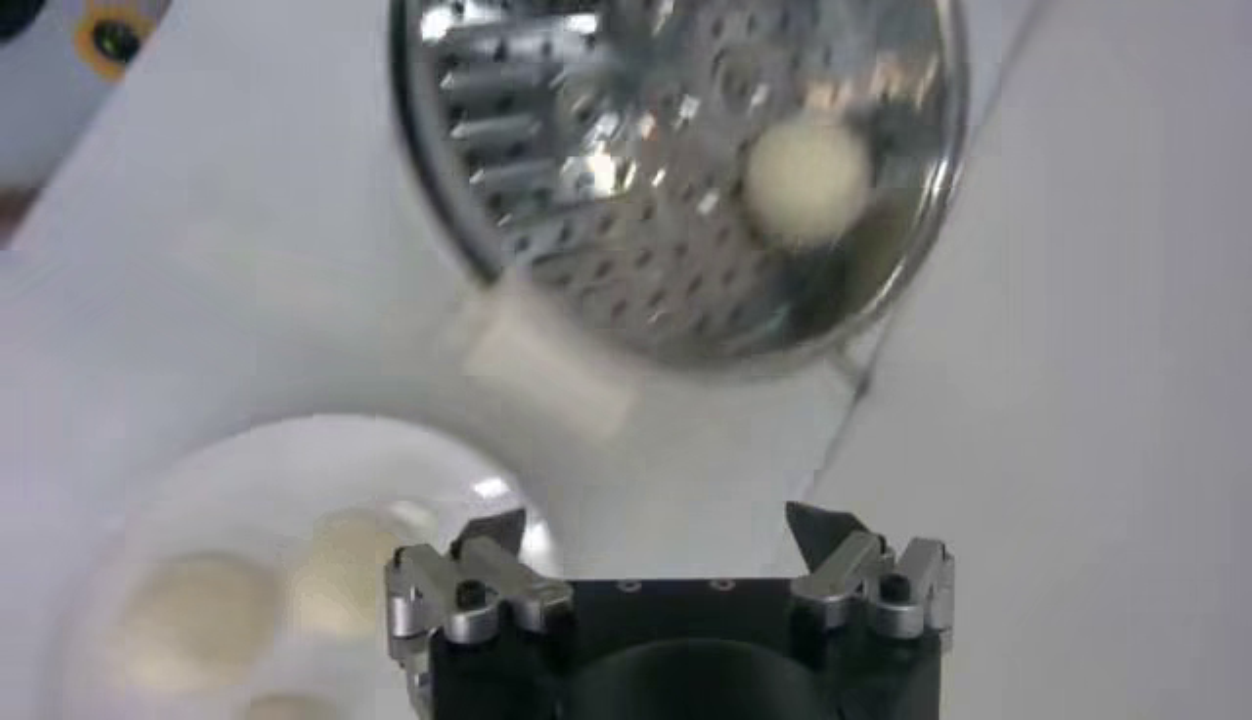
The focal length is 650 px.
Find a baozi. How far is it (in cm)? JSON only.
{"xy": [806, 179], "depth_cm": 35.3}
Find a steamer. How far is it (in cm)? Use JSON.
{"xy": [646, 179], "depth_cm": 35.6}
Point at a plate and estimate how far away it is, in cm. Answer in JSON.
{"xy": [235, 470], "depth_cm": 39.4}
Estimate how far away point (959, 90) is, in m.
0.35
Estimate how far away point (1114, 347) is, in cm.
44.8
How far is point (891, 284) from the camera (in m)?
0.34
